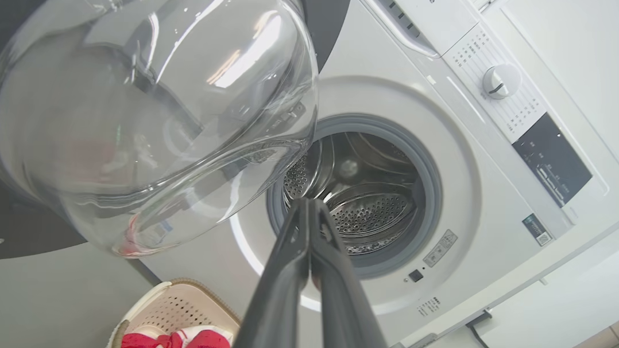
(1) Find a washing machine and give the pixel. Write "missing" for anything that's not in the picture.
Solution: 452,198
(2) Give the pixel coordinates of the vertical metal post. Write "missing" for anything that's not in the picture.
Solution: missing
